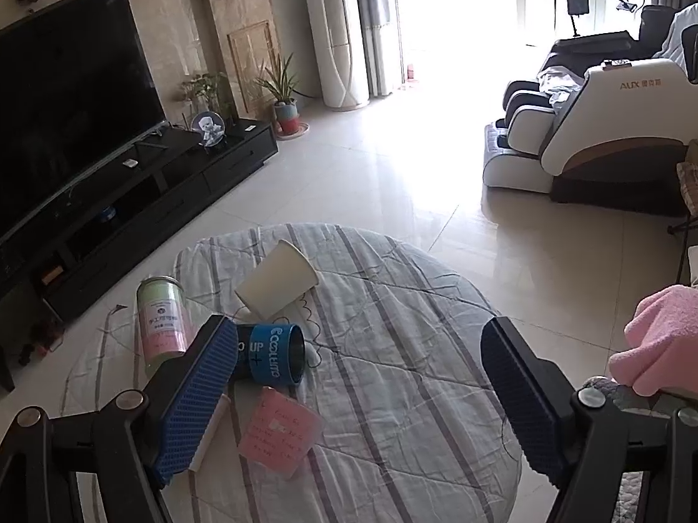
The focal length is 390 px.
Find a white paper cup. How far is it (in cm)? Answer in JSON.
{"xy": [286, 275], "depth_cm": 44.4}
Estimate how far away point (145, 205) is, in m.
1.62
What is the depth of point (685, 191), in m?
1.08
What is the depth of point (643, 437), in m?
0.06
